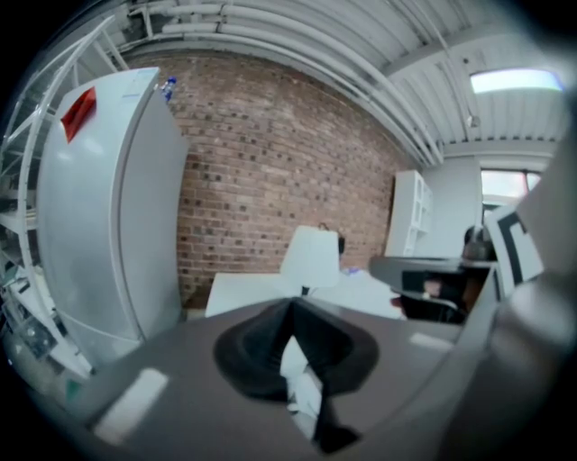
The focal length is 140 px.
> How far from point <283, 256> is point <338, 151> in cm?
Close to 102.4 cm.
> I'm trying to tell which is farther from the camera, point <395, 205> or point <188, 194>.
Looks like point <395, 205>.
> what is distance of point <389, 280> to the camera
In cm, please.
10.6 cm, roughly.
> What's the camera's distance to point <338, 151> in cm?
107.5 cm, roughly.
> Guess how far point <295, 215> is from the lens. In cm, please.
Depth: 101.1 cm.
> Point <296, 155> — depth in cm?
The depth is 94.1 cm.
